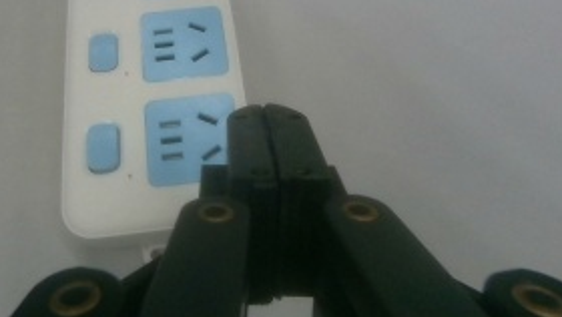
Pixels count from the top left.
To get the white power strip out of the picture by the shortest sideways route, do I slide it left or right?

left

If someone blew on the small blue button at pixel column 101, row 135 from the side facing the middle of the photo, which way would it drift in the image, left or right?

left

